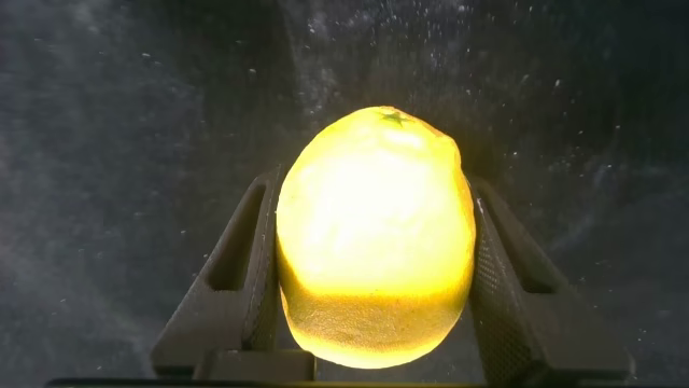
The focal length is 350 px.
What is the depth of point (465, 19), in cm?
11.5
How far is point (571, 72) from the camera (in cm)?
11.9
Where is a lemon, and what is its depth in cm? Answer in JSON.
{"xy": [377, 227], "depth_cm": 9.3}
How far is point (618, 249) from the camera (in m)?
0.146
